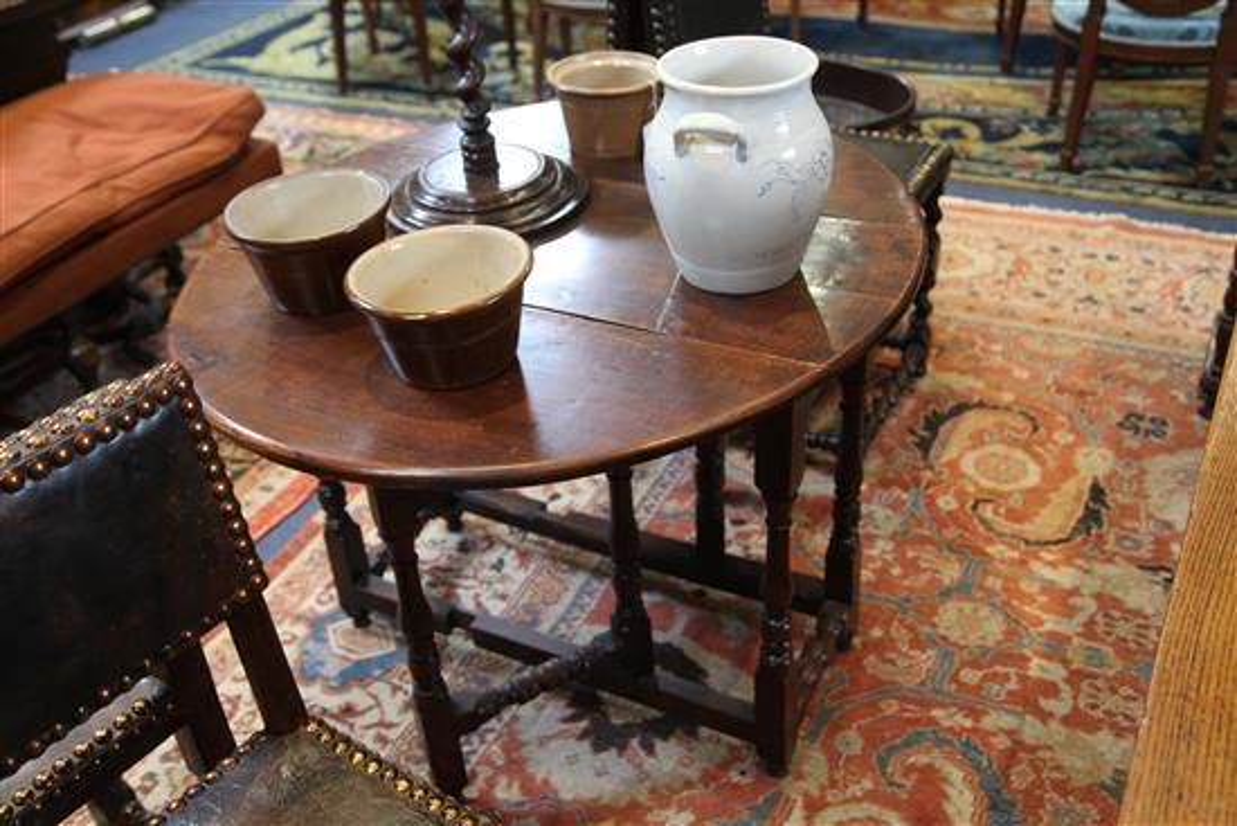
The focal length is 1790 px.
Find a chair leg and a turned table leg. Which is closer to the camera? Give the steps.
Chair leg: at (1080, 102), depth ≈ 453.0 cm
Turned table leg: at (779, 581), depth ≈ 257.2 cm
Depths: 257.2 < 453.0
Closer: turned table leg
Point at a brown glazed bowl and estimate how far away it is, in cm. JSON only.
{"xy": [444, 302], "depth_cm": 231.7}
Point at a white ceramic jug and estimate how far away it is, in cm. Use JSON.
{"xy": [738, 160], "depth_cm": 222.0}
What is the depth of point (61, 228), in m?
3.516
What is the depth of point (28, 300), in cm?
349.0
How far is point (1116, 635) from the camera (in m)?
2.949
